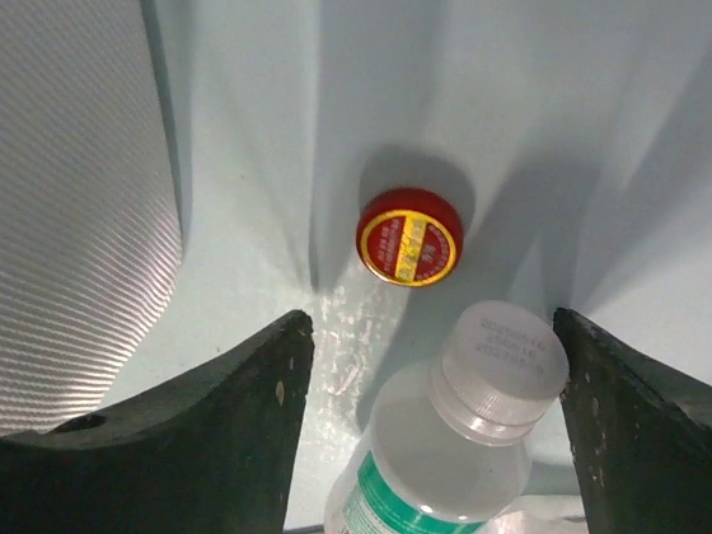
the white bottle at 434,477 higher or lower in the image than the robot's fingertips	lower
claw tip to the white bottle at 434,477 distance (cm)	4.2
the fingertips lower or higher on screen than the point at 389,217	lower
